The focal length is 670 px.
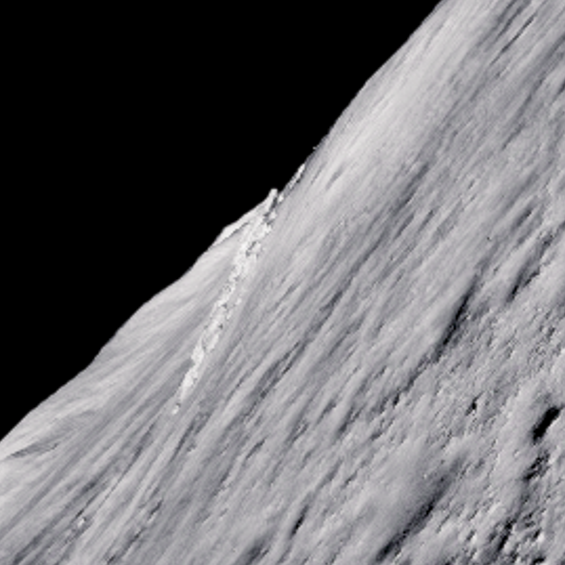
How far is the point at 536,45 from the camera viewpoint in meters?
12.4

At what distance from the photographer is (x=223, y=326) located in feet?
91.9

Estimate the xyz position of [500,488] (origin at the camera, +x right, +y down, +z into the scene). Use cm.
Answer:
(158, 144, 545)

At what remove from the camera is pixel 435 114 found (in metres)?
16.4

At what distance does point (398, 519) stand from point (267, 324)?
1305 centimetres

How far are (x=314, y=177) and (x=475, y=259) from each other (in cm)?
1752

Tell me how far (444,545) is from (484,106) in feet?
31.3

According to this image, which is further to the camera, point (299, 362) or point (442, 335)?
point (299, 362)

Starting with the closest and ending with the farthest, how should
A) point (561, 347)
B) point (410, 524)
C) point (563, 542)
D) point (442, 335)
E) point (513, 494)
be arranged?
point (563, 542), point (513, 494), point (561, 347), point (410, 524), point (442, 335)

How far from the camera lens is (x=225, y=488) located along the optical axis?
42.8 ft

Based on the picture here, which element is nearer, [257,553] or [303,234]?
[257,553]

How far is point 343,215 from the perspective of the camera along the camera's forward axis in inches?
753

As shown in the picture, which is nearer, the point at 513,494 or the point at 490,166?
the point at 513,494

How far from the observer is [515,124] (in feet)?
34.6

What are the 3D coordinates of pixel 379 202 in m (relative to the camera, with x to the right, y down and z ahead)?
(2.28, -2.02, 16.16)

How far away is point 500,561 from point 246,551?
545 centimetres

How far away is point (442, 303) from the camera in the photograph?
28.7 ft

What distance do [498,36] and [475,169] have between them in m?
6.41

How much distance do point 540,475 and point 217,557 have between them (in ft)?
22.8

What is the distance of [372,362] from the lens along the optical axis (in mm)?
9792

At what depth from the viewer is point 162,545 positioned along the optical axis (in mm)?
14981

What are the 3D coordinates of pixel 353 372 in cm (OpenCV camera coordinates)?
(101, 120, 1027)

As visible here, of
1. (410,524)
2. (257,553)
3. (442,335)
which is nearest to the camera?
(410,524)
